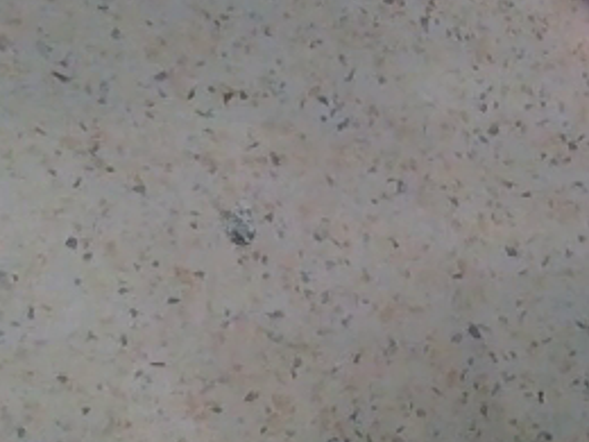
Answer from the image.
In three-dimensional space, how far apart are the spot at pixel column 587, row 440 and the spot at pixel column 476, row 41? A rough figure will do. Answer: 121 millimeters
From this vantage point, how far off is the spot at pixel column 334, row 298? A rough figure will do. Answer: 224 millimeters
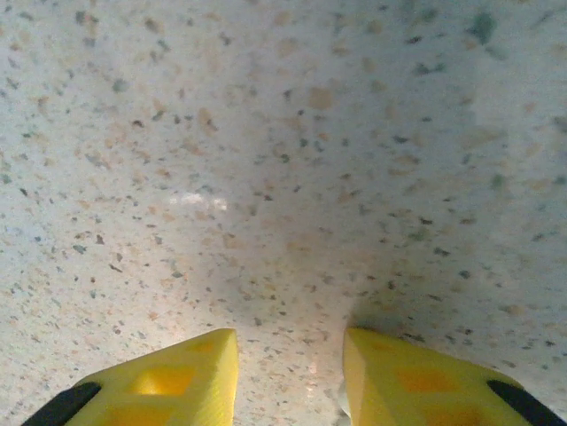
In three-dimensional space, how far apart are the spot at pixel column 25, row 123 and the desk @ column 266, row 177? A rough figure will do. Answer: 61 millimeters
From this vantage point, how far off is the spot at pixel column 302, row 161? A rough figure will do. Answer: 70 millimeters
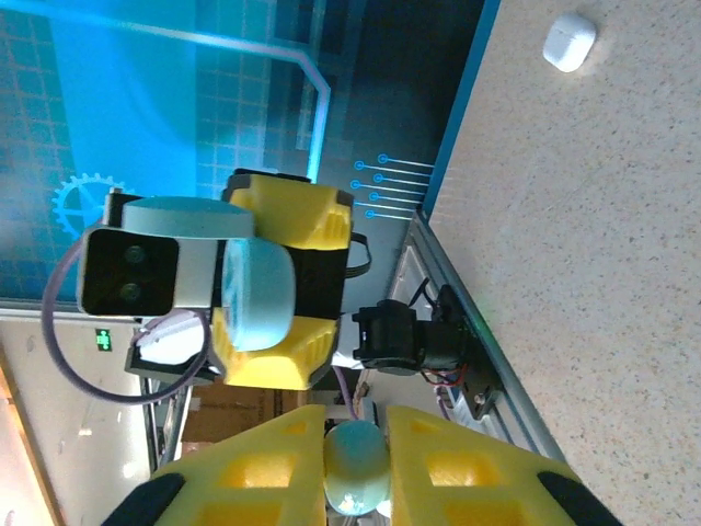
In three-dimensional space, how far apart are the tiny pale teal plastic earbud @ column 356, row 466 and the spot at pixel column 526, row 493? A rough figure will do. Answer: 36 millimeters
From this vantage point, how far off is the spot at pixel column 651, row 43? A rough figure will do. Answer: 336 millimeters
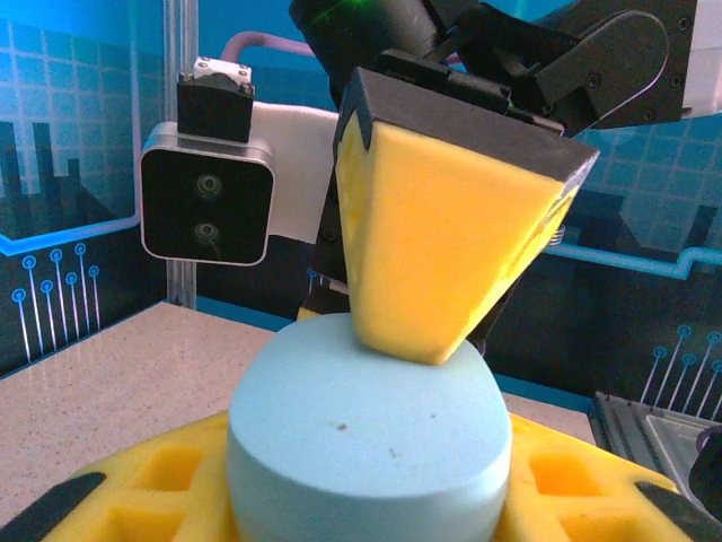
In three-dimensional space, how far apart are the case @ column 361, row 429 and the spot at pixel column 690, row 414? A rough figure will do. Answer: 764 millimeters
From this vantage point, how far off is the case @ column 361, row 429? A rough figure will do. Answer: 51 millimeters
